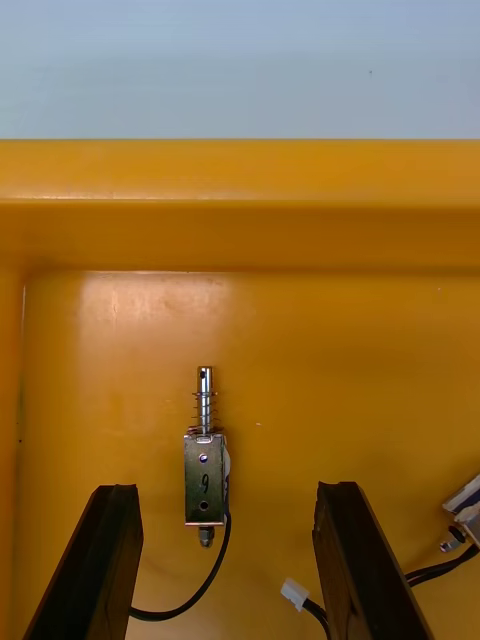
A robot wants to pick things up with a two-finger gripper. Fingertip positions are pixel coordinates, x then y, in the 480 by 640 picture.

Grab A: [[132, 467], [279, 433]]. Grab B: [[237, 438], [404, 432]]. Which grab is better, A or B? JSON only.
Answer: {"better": "A", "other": "misses"}

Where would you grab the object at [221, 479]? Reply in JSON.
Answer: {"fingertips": [[150, 481], [270, 502]]}

